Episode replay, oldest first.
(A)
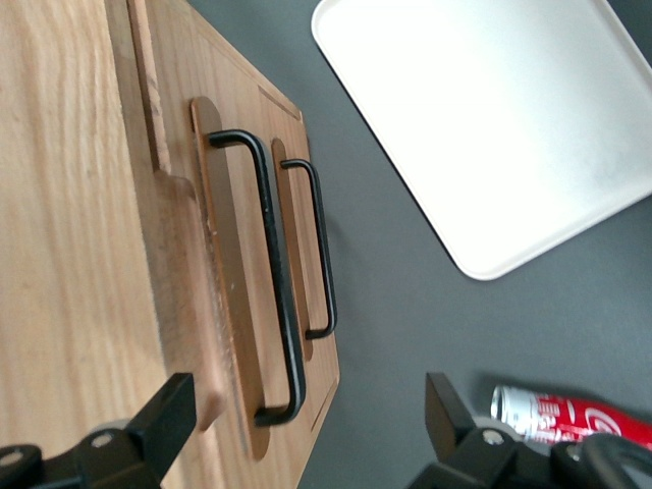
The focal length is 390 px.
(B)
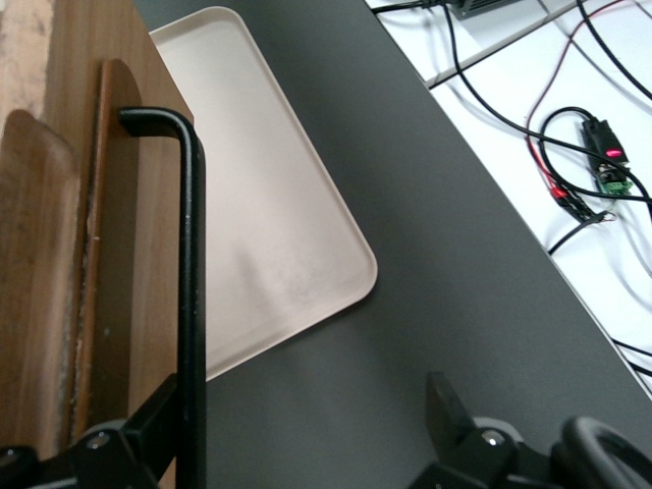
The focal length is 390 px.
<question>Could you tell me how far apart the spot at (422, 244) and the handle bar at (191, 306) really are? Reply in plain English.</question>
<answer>I'd say 30.9 cm.</answer>
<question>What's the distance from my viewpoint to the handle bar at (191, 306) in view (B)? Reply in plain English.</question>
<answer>12.9 cm or so.</answer>
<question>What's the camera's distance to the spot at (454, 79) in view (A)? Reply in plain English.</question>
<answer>Its depth is about 44.3 cm.</answer>
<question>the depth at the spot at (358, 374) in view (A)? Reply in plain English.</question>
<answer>Looks like 50.4 cm.</answer>
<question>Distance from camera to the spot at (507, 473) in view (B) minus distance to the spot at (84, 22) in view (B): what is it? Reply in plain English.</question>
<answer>Estimated -5.0 cm.</answer>
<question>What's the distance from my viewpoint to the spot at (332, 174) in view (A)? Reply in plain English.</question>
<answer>Maybe 48.5 cm.</answer>
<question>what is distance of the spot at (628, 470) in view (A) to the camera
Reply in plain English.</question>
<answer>I'd estimate 8.9 cm.</answer>
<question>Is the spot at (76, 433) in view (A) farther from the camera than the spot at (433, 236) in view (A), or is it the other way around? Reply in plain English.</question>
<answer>The spot at (433, 236) in view (A) is further.</answer>
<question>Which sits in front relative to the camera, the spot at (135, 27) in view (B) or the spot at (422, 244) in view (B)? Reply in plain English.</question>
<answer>The spot at (135, 27) in view (B) is in front.</answer>
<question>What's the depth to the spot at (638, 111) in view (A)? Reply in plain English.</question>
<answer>It's roughly 40.9 cm from the lens.</answer>
